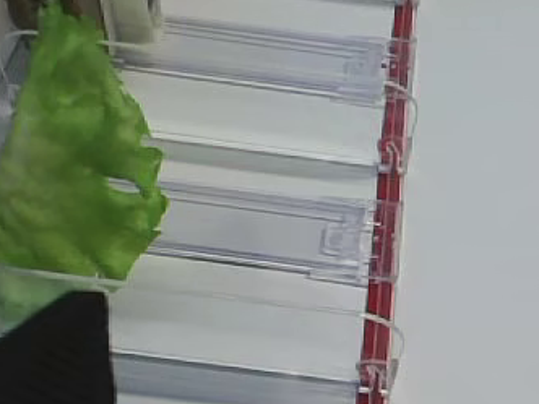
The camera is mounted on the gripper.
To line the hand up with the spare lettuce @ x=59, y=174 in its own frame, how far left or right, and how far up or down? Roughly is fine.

10cm left and 3cm down

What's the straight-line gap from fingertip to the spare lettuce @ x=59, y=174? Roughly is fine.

18cm

